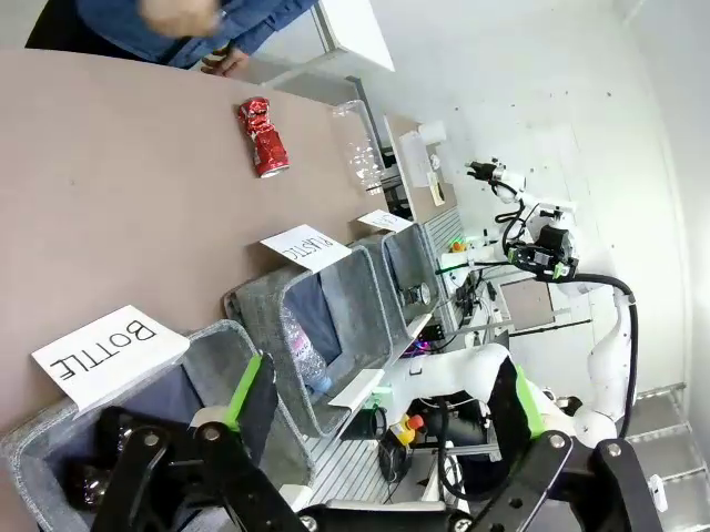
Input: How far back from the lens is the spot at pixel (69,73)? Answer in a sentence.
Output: The spot at pixel (69,73) is at a depth of 0.346 metres.
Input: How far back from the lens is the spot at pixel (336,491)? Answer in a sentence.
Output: The spot at pixel (336,491) is at a depth of 0.870 metres.
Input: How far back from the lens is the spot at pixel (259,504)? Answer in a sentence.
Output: The spot at pixel (259,504) is at a depth of 0.080 metres.
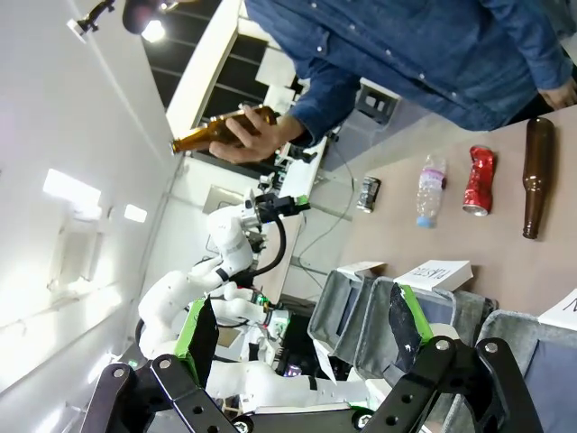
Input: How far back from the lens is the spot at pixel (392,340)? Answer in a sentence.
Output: The spot at pixel (392,340) is at a depth of 0.693 metres.
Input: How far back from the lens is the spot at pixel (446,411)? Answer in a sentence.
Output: The spot at pixel (446,411) is at a depth of 0.431 metres.
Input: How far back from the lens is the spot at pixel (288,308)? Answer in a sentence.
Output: The spot at pixel (288,308) is at a depth of 2.135 metres.
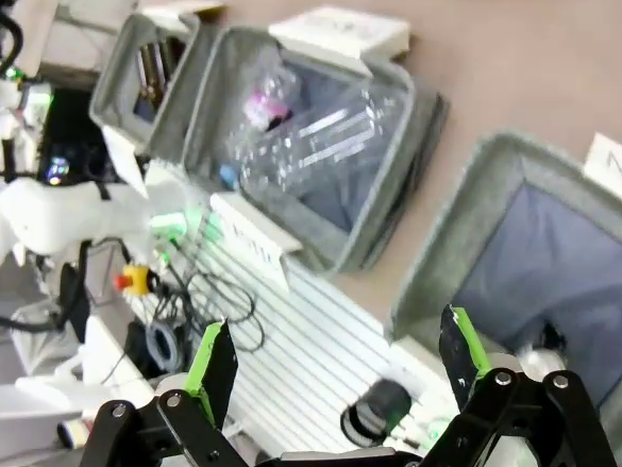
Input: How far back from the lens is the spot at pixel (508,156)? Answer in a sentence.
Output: The spot at pixel (508,156) is at a depth of 0.337 metres.
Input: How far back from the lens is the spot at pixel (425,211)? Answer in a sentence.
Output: The spot at pixel (425,211) is at a depth of 0.421 metres.
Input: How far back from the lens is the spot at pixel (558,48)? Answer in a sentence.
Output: The spot at pixel (558,48) is at a depth of 0.320 metres.
